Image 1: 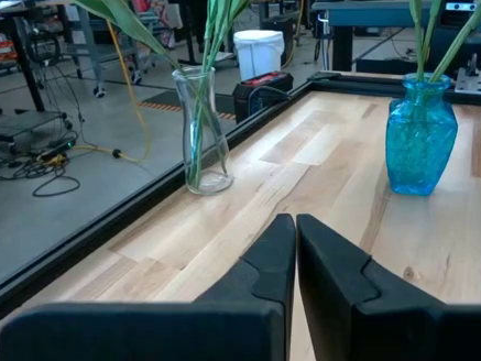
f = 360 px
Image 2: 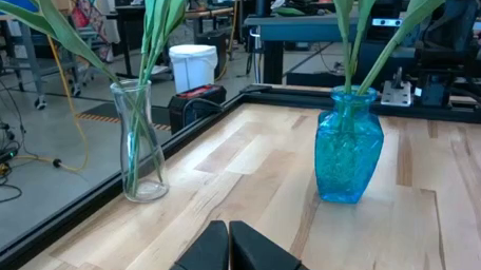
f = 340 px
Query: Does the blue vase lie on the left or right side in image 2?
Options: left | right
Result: right
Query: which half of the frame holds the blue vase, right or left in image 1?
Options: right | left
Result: right
